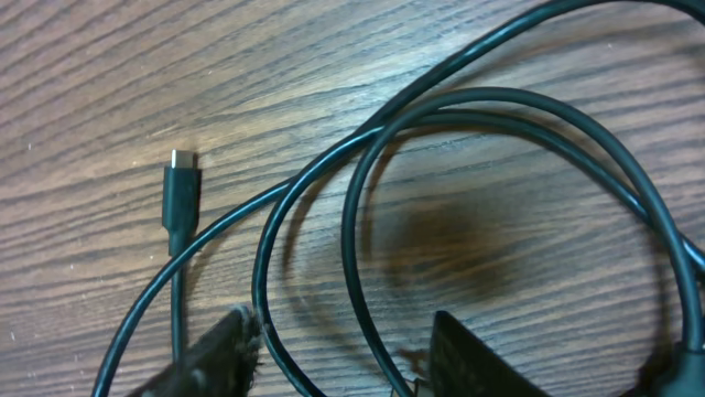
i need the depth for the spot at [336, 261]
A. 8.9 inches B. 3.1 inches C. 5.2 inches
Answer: C
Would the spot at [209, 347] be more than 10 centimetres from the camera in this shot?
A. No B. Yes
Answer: A
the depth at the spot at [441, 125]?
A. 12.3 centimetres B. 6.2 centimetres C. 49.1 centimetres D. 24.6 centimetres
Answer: A
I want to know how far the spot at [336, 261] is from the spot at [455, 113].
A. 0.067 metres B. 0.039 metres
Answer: A
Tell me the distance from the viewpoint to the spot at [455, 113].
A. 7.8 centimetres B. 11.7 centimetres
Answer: B
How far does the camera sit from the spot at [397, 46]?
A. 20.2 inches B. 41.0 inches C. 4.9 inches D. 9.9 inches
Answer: C
